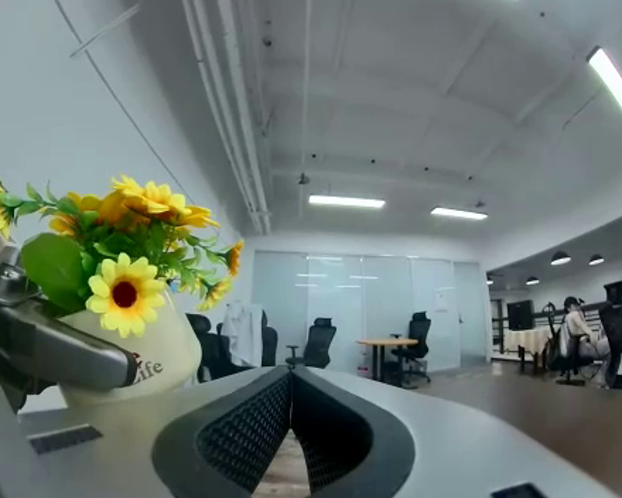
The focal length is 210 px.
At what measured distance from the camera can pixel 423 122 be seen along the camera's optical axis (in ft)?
9.349

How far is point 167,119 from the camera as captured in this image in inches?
55.87

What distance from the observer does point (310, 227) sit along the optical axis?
4.592 m

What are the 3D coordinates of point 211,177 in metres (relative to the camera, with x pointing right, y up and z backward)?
(-1.289, 0.944, -2.554)

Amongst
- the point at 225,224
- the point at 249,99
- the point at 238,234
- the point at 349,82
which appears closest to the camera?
the point at 249,99

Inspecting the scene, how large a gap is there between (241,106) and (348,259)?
3473 mm

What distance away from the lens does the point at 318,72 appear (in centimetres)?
228.7

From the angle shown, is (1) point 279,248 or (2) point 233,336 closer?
(2) point 233,336

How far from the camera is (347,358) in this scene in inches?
150.37

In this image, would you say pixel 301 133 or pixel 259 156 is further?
pixel 301 133

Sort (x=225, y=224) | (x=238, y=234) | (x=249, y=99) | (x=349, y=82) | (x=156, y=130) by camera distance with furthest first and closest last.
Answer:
(x=238, y=234) > (x=225, y=224) > (x=349, y=82) > (x=249, y=99) > (x=156, y=130)

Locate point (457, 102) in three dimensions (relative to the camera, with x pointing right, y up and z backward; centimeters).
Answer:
(208.6, 207.9, -239.4)

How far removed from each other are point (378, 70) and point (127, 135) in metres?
2.754

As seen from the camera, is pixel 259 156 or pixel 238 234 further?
pixel 238 234

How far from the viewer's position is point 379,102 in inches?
104.09

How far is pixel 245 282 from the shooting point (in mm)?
4078

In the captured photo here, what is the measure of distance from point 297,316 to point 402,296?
2243mm

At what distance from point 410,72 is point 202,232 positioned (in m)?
3.234

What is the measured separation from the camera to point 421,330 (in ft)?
11.834

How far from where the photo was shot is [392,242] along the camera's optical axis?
4668 mm

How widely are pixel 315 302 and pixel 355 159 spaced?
2.831 metres

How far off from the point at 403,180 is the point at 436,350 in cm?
359.2

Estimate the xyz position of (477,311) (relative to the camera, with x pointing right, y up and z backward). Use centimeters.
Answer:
(403.5, -147.4, -435.3)
